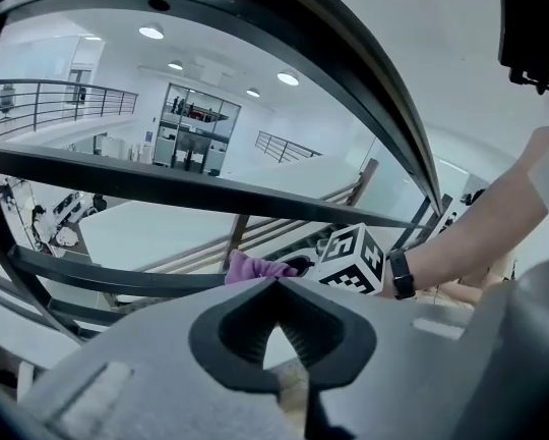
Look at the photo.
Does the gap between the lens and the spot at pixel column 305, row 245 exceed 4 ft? Yes.
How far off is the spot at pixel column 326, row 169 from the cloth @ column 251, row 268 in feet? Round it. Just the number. 7
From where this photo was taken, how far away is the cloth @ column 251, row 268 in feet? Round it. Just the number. 1
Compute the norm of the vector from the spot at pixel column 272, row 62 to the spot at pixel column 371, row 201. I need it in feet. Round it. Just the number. 17
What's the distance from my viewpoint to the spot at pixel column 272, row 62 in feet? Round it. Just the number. 11
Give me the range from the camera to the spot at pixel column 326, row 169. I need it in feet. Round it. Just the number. 7
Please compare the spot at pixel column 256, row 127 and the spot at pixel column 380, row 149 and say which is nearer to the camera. spot at pixel column 380, row 149
